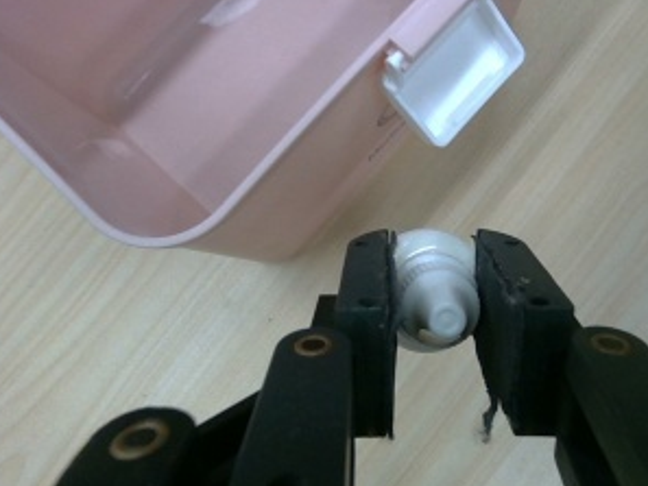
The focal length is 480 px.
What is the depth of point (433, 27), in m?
0.134
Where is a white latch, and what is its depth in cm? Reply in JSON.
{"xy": [454, 57], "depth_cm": 15.5}
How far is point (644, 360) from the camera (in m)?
0.063
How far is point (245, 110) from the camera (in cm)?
26.3
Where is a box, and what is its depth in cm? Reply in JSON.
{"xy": [204, 96], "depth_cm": 26.4}
